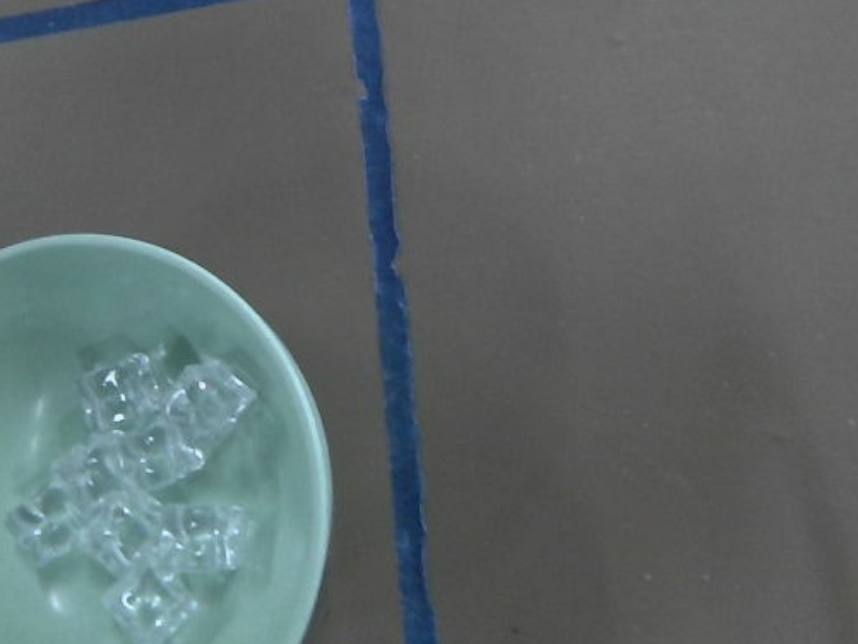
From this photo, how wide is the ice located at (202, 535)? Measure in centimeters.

2.4 cm

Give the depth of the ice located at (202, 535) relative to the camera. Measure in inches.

9.4 in

